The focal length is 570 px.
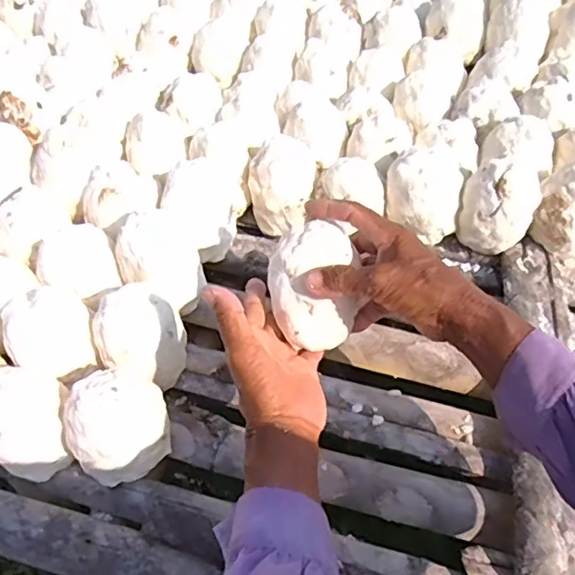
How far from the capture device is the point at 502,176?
1.915 ft

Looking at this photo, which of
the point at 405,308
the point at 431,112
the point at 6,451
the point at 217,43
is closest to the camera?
the point at 405,308

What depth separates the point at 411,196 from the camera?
0.609 meters

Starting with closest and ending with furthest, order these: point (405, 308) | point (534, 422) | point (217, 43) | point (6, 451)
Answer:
1. point (534, 422)
2. point (405, 308)
3. point (6, 451)
4. point (217, 43)

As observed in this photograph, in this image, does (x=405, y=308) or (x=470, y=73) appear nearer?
(x=405, y=308)

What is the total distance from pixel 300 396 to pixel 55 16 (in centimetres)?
68.8

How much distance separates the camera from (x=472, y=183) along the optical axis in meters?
0.607

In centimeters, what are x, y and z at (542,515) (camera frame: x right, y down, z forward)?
(20.9, 18.7, 46.5)

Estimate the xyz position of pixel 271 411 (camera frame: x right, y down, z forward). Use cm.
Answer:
(-1.2, 8.9, 40.7)

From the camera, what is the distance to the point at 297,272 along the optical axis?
1.515ft

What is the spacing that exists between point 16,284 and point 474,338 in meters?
0.436

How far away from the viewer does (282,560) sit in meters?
0.351

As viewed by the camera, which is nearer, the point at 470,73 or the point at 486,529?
the point at 486,529

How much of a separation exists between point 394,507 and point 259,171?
373mm

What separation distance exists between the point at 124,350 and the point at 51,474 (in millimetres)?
130

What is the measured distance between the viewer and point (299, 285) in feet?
1.526

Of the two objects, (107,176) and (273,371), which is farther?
(107,176)

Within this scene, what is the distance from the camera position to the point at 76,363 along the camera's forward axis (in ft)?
1.749

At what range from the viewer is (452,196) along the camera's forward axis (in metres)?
0.622

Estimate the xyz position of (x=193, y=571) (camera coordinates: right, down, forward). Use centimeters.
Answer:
(-7.5, 22.5, 44.9)

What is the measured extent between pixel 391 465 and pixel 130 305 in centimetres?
27.9

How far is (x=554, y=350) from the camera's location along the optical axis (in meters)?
0.373

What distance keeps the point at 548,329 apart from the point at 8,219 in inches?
21.80
